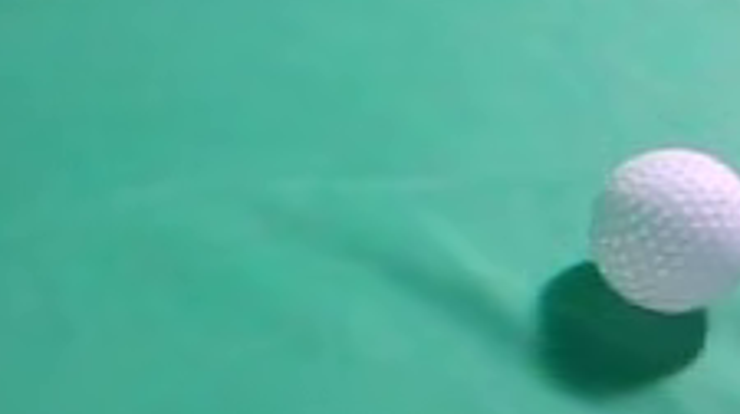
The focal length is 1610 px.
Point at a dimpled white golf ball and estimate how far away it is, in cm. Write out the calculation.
Position in the image: (672, 231)
Edge pixels: (677, 152), (677, 310)
Apparent size = 310 - 152 = 158 px
True size ~ 3.7 cm
Distance = focal length * true size / apparent size = 1610 * 3.7 / 158 = 37.7 cm
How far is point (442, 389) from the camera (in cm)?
37.6
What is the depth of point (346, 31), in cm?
47.7
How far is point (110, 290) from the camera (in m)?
0.390
